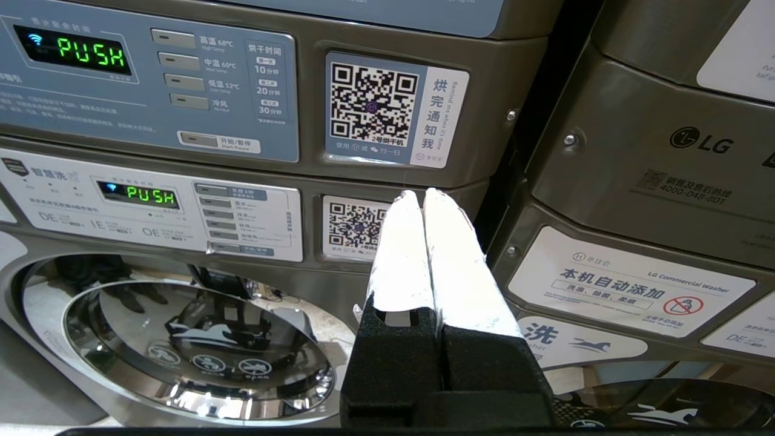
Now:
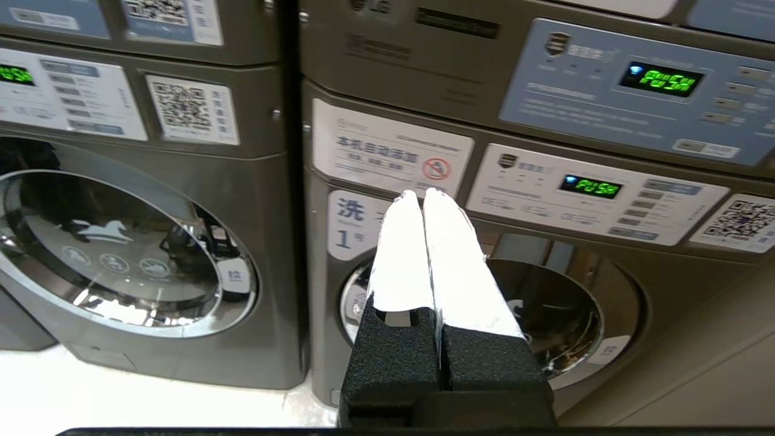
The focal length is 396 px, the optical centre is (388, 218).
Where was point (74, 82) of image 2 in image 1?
[230, 205]
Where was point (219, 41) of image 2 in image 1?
[443, 163]
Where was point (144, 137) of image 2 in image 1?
[299, 258]
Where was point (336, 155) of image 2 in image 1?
[551, 285]
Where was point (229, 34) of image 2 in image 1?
[456, 156]
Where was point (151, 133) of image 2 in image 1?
[309, 254]
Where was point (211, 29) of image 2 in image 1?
[438, 151]
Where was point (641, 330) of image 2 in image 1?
out of view
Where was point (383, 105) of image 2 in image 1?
[649, 242]
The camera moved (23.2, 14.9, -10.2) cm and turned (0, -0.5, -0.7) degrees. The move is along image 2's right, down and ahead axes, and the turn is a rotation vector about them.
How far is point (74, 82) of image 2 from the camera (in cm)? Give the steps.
Same point in image 1: (230, 205)
Lens distortion: small
Corrected for the turn = (230, 205) rotated by (0, 0.5, 0.7) degrees = (234, 203)
Disparity in x = 234 - 74 = 160 px
Pixels from centre = 234 - 388 = -154 px
Depth = (focal length · move right - pixels from centre · move ahead) / disparity = (396 · 23.2 - (-154) · (-10.2)) / 160 = (9187.2 - 1570.8) / 160 = 7616.4 / 160 = 47.6 cm
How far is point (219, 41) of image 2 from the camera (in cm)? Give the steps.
Same point in image 1: (443, 163)
Lens distortion: small
Corrected for the turn = (443, 163) rotated by (0, 0.5, 0.7) degrees = (447, 164)
Disparity in x = 447 - 219 = 228 px
Pixels from centre = 447 - 388 = 59 px
Depth = (focal length · move right - pixels from centre · move ahead) / disparity = (396 · 23.2 - 59 · (-10.2)) / 228 = (9187.2 - (-601.8)) / 228 = 9789 / 228 = 42.9 cm
